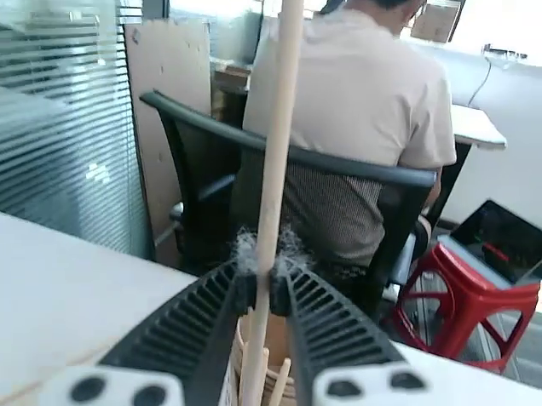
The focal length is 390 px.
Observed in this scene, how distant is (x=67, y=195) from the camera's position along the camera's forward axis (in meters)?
0.936

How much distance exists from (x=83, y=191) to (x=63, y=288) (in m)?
0.546

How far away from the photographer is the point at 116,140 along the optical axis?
1.033 metres

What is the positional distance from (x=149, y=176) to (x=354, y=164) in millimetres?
725

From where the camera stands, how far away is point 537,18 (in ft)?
4.551

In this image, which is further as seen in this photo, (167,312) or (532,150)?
(532,150)

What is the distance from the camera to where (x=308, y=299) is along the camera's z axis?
0.107 metres

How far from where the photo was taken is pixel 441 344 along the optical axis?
119.2 centimetres

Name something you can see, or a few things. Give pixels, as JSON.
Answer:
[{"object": "chopstick", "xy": [279, 126]}]

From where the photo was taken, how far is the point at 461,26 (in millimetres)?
1460

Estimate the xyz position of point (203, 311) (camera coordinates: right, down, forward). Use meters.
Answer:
(-0.018, 0.029, 0.103)

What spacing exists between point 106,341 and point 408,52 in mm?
613

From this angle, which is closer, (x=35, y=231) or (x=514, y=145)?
(x=35, y=231)

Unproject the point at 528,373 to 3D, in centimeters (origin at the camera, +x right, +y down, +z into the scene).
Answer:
(92.2, 61.0, 139.7)

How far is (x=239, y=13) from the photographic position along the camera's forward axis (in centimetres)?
136.7

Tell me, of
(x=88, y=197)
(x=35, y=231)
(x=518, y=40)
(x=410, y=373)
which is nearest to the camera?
(x=410, y=373)

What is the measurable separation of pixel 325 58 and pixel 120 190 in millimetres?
723

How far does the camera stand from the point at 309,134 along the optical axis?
667 mm
